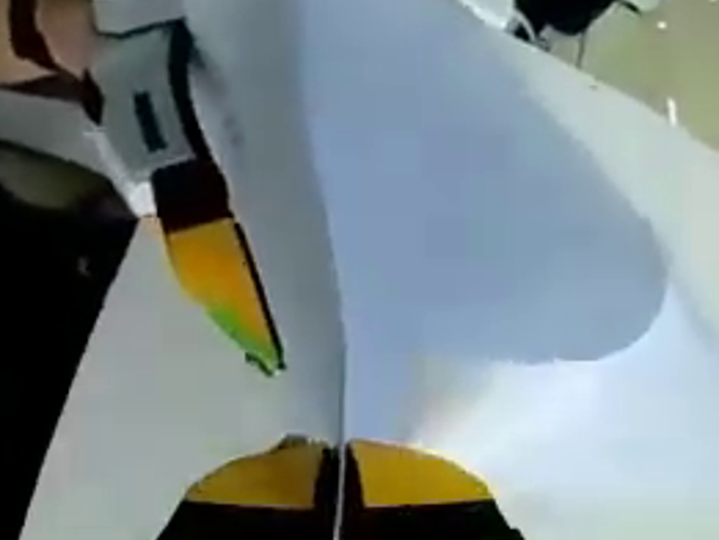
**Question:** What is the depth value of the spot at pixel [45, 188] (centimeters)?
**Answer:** 43.2 centimeters

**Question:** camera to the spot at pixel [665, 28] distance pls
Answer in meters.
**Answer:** 2.012 meters

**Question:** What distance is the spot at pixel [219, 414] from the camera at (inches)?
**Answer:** 13.7 inches

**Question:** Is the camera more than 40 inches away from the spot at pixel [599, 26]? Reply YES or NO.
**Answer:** YES

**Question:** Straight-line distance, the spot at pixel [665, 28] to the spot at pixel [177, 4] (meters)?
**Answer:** 2.431 meters

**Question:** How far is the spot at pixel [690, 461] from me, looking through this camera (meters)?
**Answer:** 0.451 meters

